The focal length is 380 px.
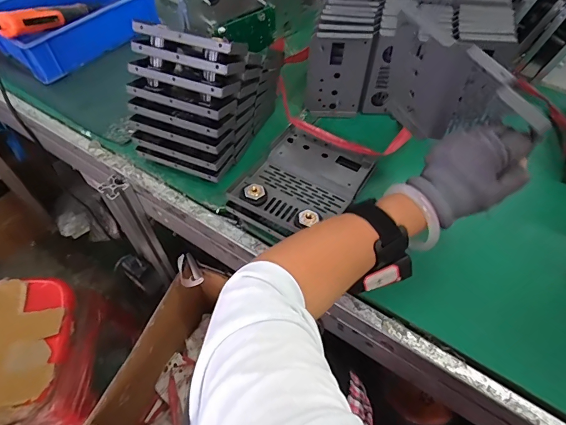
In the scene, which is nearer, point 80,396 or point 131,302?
point 80,396

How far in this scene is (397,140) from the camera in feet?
1.89

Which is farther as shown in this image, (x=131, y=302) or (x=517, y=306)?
(x=131, y=302)

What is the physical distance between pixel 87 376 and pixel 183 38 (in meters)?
0.70

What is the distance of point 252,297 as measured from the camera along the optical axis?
272 millimetres

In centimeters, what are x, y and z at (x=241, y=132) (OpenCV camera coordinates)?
(-6.5, -12.5, 59.2)

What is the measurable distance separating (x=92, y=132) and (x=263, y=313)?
1.811 feet

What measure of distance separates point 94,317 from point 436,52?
83.2 cm

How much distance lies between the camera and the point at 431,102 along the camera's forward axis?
18.60 inches

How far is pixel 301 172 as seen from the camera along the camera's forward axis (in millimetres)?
591

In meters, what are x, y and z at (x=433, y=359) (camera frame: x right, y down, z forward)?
(0.182, 0.177, 0.461)

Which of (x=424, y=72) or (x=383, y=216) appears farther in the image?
(x=424, y=72)

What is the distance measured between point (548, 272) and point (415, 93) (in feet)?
1.03

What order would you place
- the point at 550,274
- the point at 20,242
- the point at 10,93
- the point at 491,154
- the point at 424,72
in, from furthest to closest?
1. the point at 20,242
2. the point at 10,93
3. the point at 550,274
4. the point at 424,72
5. the point at 491,154

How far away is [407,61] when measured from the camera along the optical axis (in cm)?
47.1

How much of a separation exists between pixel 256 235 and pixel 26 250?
117.8 cm

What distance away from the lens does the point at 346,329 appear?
542 mm

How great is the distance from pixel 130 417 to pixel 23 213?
2.970ft

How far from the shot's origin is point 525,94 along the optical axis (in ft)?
2.46

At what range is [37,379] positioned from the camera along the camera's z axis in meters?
0.68

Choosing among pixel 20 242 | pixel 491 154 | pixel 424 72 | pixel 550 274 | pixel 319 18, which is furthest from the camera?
pixel 20 242

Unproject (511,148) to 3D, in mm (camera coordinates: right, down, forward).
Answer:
(200, -56, 333)

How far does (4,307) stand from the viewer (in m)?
0.75
